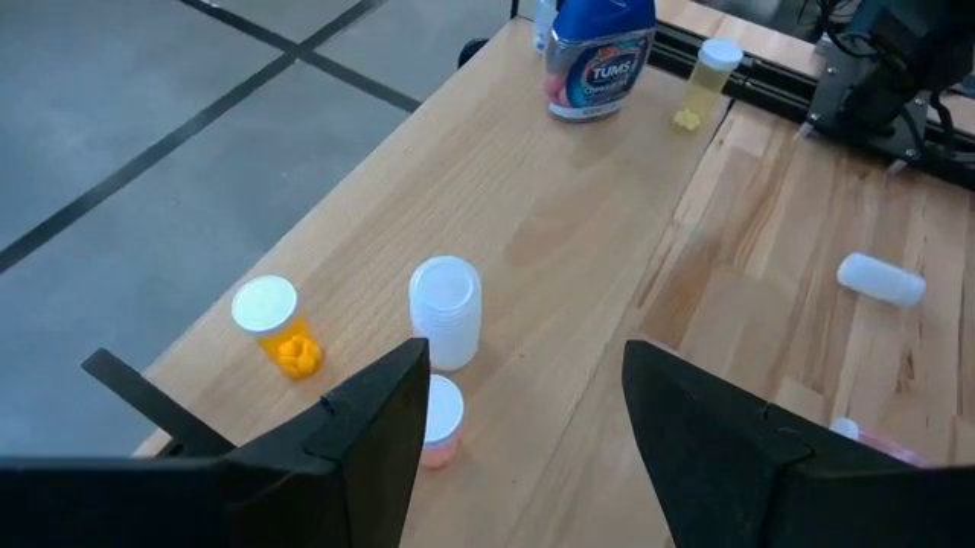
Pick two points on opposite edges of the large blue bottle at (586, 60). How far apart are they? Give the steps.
True size ≈ 7.1 cm
Edge pixels: (544, 60), (646, 60)
Size in pixels = 646 - 544 = 102 px
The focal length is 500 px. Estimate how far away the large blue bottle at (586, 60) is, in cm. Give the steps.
Distance = focal length × true size / size in pixels = 500 × 7.1 / 102 = 34.8 cm
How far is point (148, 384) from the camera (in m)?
0.21
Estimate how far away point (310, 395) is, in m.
0.25
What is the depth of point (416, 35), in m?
2.04
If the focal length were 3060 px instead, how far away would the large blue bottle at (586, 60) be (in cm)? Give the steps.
Distance = focal length × true size / size in pixels = 3060 × 7.1 / 102 = 213.0 cm
